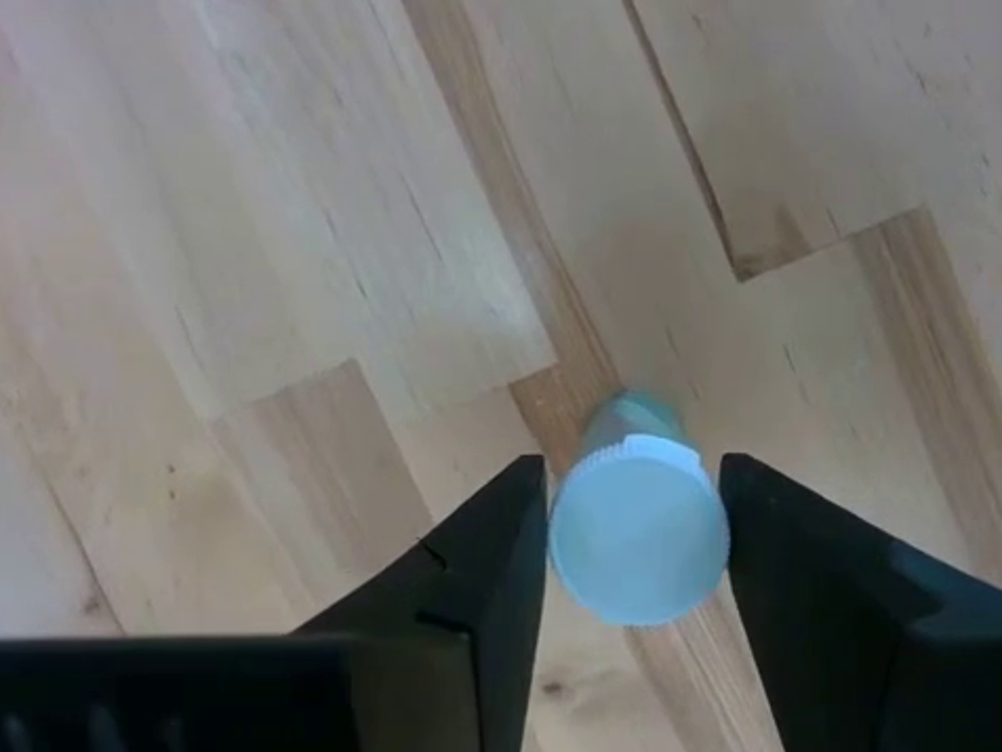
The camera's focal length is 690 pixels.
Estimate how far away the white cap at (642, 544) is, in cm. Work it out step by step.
Actual span ≈ 2.6 cm
Edge pixels: (598, 452), (676, 615)
Apparent span = sqrt((676 - 598)^2 + (615 - 452)^2) = 181 px
Depth = focal length * actual span / apparent span = 690 * 2.6 / 181 = 9.9 cm
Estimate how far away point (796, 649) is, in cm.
8.2
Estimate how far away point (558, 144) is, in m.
0.151
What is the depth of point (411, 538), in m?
0.167
